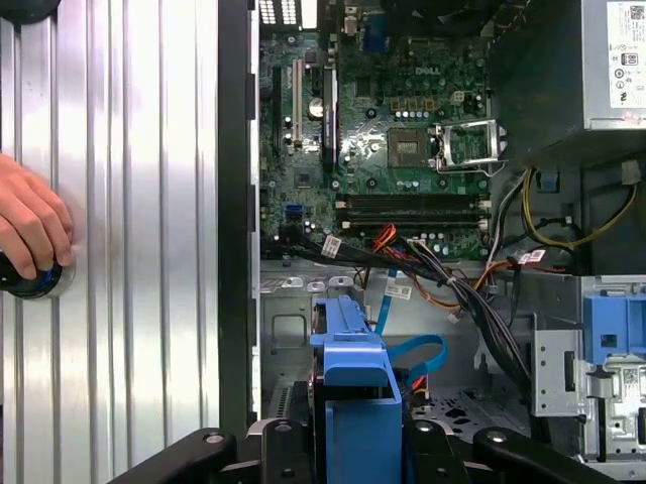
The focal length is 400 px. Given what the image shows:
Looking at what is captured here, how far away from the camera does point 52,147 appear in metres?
0.44

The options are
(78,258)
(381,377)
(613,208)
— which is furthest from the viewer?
(78,258)

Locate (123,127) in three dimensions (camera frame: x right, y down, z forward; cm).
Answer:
(-21.7, -13.1, 43.8)

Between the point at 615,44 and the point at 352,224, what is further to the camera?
the point at 352,224

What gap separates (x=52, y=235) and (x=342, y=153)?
12.06 inches

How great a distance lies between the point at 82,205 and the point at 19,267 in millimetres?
92

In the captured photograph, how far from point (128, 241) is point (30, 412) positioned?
0.21 m

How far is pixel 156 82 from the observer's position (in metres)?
0.44

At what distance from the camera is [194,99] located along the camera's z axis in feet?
1.44

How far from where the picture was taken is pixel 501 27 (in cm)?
39.2

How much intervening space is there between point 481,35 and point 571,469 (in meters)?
0.42

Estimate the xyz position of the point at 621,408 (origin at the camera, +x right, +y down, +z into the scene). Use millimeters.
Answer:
(212, 115, 280)

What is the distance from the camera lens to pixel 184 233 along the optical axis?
1.436 feet

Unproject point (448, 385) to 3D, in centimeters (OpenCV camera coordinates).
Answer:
(14.0, 15.2, 43.6)

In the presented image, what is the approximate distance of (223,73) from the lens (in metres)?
0.26

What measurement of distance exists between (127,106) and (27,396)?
0.34 metres

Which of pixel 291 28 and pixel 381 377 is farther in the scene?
pixel 291 28

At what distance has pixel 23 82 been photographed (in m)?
0.44

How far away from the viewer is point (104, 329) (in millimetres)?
434

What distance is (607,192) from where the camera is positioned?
15.76 inches

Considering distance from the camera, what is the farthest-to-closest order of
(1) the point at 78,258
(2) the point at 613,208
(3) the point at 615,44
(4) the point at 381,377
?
(1) the point at 78,258 → (2) the point at 613,208 → (3) the point at 615,44 → (4) the point at 381,377

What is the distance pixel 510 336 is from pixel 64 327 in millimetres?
449
